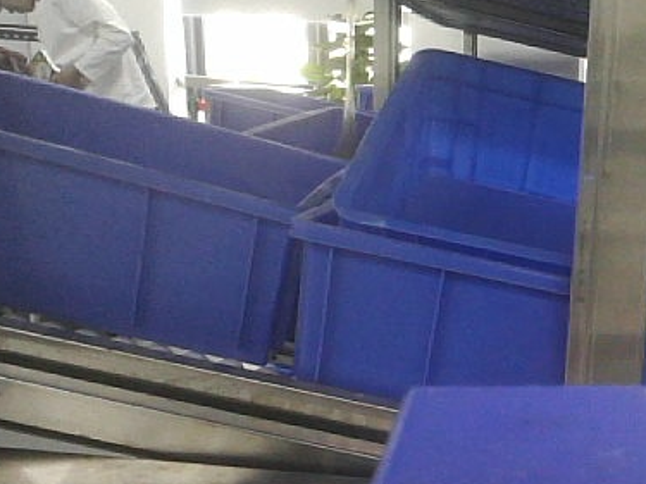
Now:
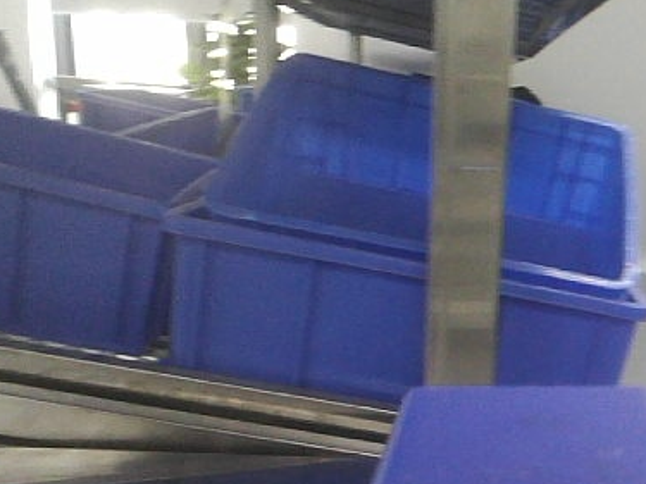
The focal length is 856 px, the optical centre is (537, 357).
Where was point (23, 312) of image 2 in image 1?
[149, 317]
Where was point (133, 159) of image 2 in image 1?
[260, 159]
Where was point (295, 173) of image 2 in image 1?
[422, 175]
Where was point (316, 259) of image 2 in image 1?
[447, 270]
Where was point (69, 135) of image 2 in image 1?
[198, 134]
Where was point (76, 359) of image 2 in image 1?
[200, 368]
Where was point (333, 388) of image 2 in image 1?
hidden
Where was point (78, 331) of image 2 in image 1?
[202, 338]
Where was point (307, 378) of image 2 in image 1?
hidden
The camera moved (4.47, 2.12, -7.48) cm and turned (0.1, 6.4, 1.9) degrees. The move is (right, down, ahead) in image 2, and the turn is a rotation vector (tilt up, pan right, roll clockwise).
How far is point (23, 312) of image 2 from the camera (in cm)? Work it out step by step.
Match in image 1: (149, 317)
Lens distortion: too large to triangulate
Depth ~ 85.8 cm
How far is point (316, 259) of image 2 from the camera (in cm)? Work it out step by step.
Match in image 1: (447, 270)
Lens distortion: small
Without the rotation = (447, 270) rotated by (-0.1, -6.4, -1.9) degrees = (346, 275)
Parallax in x = 346 - 316 = 30 px
Pixels from centre = 346 - 537 = -191 px
Depth = (focal length * move right - pixels from centre * move ahead) / parallax = (856 * 4.47 - (-191) * (-7.48)) / 30 = (3826.32 - 1428.68) / 30 = 2397.64 / 30 = 79.9 cm
